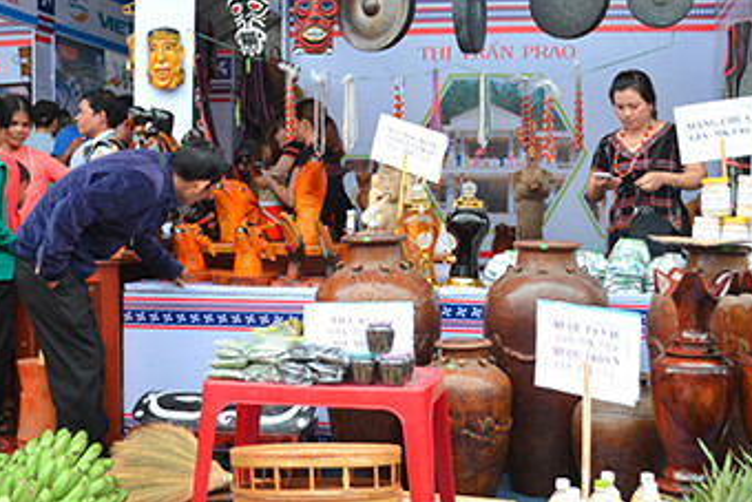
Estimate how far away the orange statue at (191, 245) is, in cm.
556.2
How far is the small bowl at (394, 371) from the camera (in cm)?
313.7
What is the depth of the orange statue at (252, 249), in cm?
548.8
